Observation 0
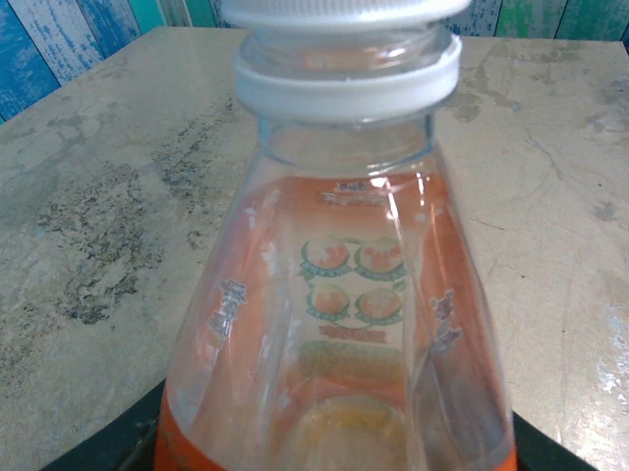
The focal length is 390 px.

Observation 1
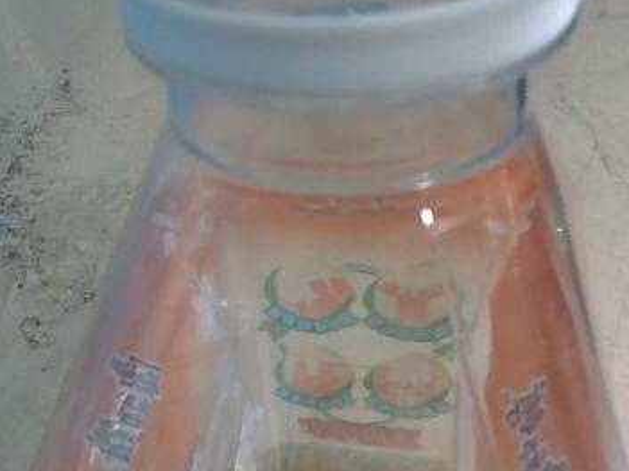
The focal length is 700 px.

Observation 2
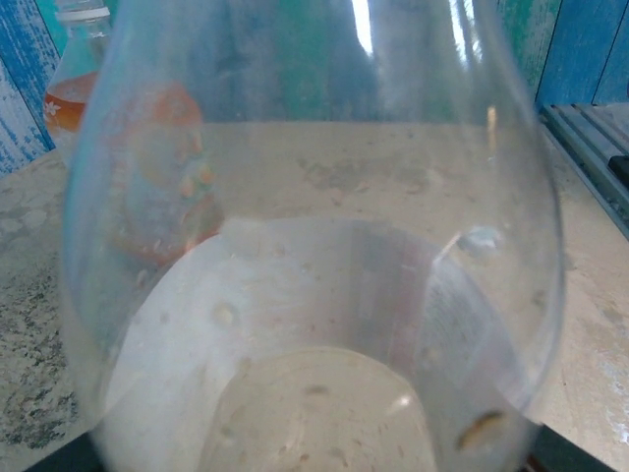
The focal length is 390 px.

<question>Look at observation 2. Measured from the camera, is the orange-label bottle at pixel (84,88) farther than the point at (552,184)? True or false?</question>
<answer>False.</answer>
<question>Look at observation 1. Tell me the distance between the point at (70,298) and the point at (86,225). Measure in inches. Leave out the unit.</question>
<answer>2.1</answer>
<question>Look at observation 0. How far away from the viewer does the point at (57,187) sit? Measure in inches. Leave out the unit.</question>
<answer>14.4</answer>
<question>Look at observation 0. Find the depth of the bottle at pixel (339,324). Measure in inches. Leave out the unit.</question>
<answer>9.0</answer>
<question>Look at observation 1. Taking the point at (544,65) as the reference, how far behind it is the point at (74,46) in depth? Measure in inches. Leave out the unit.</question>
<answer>3.2</answer>
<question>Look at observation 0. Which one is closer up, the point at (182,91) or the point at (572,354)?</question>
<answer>point at (572,354)</answer>
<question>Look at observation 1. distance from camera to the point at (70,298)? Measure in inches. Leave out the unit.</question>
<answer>13.6</answer>
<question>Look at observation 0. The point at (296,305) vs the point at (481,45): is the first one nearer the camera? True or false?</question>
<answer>True.</answer>
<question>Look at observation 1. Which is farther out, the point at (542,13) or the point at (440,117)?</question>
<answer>point at (542,13)</answer>
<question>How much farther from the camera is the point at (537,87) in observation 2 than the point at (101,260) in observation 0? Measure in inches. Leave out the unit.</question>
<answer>11.4</answer>
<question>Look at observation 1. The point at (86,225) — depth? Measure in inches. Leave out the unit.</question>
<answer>15.1</answer>
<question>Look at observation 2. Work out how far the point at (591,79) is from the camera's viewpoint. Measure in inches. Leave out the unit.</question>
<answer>22.3</answer>
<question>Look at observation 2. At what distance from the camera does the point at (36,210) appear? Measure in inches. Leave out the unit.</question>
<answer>16.8</answer>
